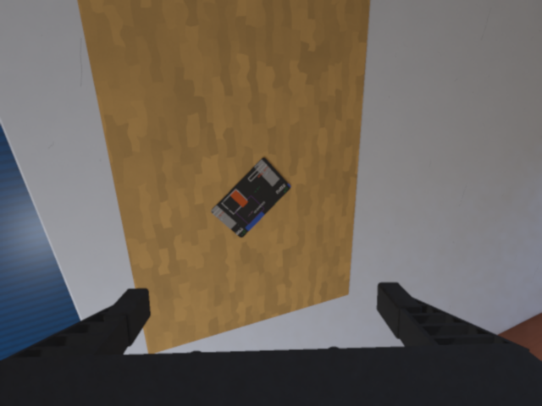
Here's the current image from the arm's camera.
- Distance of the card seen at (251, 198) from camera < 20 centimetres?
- no
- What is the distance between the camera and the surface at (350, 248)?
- 48.1 centimetres
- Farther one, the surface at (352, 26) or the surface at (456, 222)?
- the surface at (456, 222)
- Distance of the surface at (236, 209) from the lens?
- 39.2 centimetres
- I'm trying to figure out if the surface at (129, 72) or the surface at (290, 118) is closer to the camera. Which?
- the surface at (129, 72)
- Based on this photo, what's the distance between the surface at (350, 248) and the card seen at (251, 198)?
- 17.3 centimetres
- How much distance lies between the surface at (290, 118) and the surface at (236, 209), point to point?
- 11.8 centimetres
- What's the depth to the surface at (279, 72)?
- 35.8 centimetres
